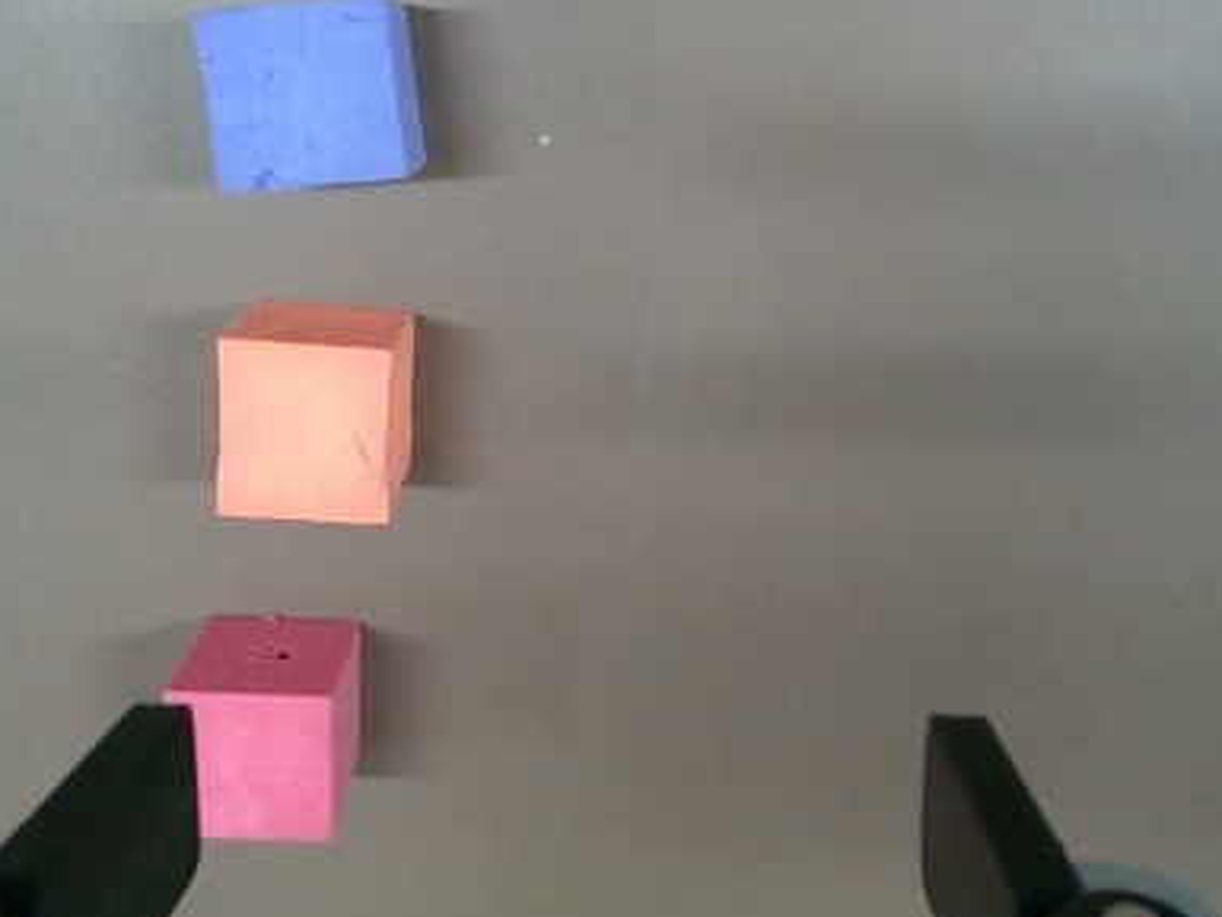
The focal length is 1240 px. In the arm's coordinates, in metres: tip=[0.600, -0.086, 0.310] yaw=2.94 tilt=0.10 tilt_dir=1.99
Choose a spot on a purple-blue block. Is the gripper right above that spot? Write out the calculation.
Purple-blue block: at (307, 78)
Going straight down, the gripper lands at: (565, 340)
Offset right in the picture ≈ -0.080 m
Offset up in the picture ≈ 0.100 m
Picture right, in the arm's axes = (cos(yaw), sin(yaw)) = (cos(2.94), sin(2.94)) = (-0.980, 0.200)
Picture up, in the arm's axes = (-sin(yaw), cos(yaw)) = (-0.200, -0.980)
Move = offset right × picture right + offset up × picture up = -0.080 × (-0.980, 0.200) + 0.100 × (-0.200, -0.980) = (0.058, -0.114) m
Goal = tip + move = (0.600, -0.086) + (0.058, -0.114) = (0.658, -0.200) m
Length of the move = √(0.058² + (-0.114)²) = 0.128 m
Lined up (within 0.02 m)? 0.128 ≥ 0.02, so no
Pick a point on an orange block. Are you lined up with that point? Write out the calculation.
Orange block: at (316, 380)
Going straight down, the gripper lands at: (565, 340)
Offset right in the picture ≈ -0.084 m
Offset up in the picture ≈ 0.000 m
Picture right, in the arm's axes = (cos(yaw), sin(yaw)) = (cos(2.94), sin(2.94)) = (-0.980, 0.200)
Picture up, in the arm's axes = (-sin(yaw), cos(yaw)) = (-0.200, -0.980)
Move = offset right × picture right + offset up × picture up = -0.084 × (-0.980, 0.200) + 0.000 × (-0.200, -0.980) = (0.082, -0.017) m
Goal = tip + move = (0.600, -0.086) + (0.082, -0.017) = (0.682, -0.103) m
Length of the move = √(0.082² + (-0.017)²) = 0.084 m
Lined up (within 0.02 m)? 0.084 ≥ 0.02, so no
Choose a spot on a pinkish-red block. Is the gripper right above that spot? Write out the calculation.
Pinkish-red block: at (265, 682)
Going straight down, the gripper lands at: (565, 340)
Offset right in the picture ≈ -0.112 m
Offset up in the picture ≈ -0.114 m
Picture right, in the arm's axes = (cos(yaw), sin(yaw)) = (cos(2.94), sin(2.94)) = (-0.980, 0.200)
Picture up, in the arm's axes = (-sin(yaw), cos(yaw)) = (-0.200, -0.980)
Move = offset right × picture right + offset up × picture up = -0.112 × (-0.980, 0.200) + (-0.114) × (-0.200, -0.980) = (0.133, 0.089) m
Goal = tip + move = (0.600, -0.086) + (0.133, 0.089) = (0.733, 0.003) m
Length of the move = √(0.133² + 0.089²) = 0.160 m
Lined up (within 0.02 m)? 0.160 ≥ 0.02, so no
